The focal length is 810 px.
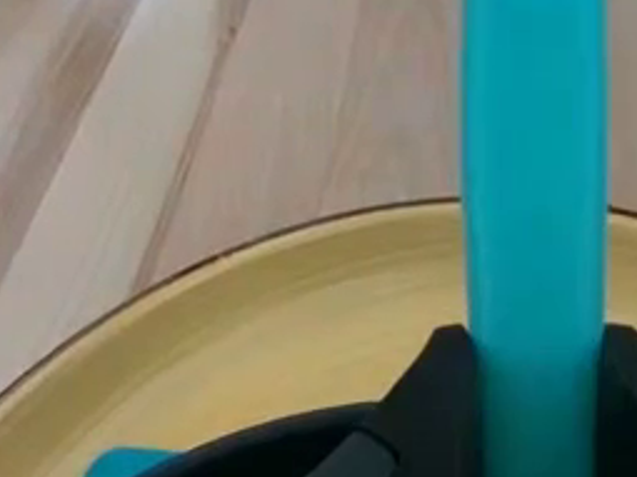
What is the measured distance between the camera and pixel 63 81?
0.31m

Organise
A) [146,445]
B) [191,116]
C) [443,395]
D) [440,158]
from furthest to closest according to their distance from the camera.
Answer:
1. [191,116]
2. [440,158]
3. [146,445]
4. [443,395]

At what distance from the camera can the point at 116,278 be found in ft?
0.82

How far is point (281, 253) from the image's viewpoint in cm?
21.5

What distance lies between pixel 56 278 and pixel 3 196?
44 millimetres

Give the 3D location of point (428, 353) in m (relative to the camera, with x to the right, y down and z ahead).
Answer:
(0.013, 0.013, 0.095)

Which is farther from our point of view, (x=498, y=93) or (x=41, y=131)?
(x=41, y=131)

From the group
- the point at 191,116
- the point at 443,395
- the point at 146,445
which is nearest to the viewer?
the point at 443,395

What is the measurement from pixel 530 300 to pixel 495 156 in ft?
0.06

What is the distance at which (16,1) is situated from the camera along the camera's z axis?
35.4 cm

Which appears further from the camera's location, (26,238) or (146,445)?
(26,238)

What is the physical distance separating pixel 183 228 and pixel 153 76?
0.252ft

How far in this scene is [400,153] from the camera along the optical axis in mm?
258

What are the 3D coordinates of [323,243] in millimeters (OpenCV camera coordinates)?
(2, 1, 215)

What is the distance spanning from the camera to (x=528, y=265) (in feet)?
0.33

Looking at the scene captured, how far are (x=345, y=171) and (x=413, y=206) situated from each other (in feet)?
0.16

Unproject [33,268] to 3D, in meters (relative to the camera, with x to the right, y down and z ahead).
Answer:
(-0.083, 0.009, 0.259)

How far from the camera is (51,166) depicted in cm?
28.7

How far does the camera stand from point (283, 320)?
21.6cm

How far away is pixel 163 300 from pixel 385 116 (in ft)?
0.33

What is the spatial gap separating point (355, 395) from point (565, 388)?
0.362 feet

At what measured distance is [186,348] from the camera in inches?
8.60
